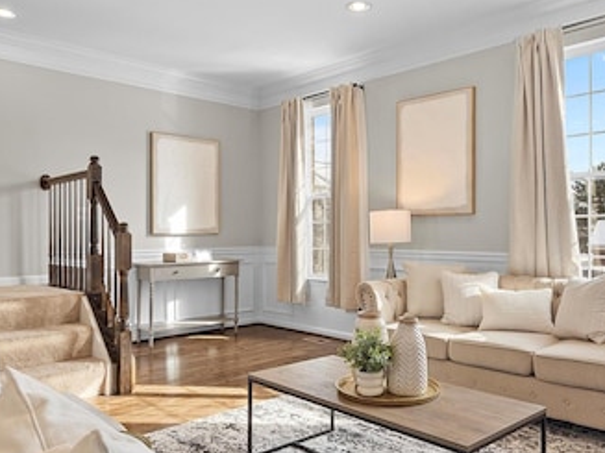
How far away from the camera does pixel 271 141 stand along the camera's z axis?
21.5ft

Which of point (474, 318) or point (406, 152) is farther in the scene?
point (406, 152)

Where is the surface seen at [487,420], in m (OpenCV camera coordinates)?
(0.70, 0.73, 2.05)

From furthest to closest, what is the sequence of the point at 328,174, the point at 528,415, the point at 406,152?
the point at 328,174 → the point at 406,152 → the point at 528,415

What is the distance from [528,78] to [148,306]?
4.10m

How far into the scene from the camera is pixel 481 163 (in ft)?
14.6

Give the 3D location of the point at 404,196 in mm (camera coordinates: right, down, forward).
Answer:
(946, -272, 4993)

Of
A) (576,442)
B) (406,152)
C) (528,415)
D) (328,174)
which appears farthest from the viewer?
(328,174)

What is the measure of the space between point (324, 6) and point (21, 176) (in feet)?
9.92

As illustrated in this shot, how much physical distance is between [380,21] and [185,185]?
2759 mm

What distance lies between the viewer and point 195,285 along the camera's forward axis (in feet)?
19.8

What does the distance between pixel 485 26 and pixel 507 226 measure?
162 cm

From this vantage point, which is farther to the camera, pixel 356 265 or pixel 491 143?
pixel 356 265

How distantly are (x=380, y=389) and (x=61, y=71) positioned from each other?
441cm

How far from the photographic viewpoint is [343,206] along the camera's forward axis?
5384 mm

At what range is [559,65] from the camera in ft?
12.6

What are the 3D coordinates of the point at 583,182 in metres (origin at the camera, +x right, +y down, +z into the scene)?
(2.09, -0.33, 3.95)

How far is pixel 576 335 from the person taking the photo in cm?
320

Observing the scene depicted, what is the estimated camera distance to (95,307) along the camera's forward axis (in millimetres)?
4178

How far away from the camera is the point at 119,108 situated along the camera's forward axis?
5574mm

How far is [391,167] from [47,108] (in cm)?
319

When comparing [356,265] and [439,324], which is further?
[356,265]

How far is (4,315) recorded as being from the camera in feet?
12.7
